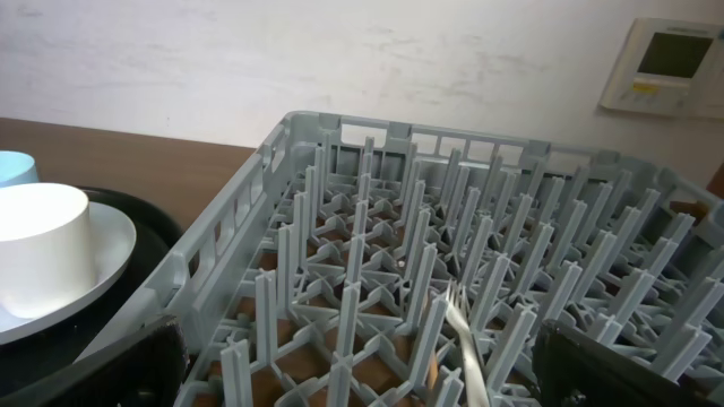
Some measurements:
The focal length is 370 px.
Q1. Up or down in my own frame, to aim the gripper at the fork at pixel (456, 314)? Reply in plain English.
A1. It's down.

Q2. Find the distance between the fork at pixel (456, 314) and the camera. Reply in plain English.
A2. It's about 0.303 meters away.

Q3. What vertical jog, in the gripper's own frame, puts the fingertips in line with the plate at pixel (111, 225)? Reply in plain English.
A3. You'd move 0.102 meters down.

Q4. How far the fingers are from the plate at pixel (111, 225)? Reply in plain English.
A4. Approximately 0.369 meters.

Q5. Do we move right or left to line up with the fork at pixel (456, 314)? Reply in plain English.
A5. I'm going with right.

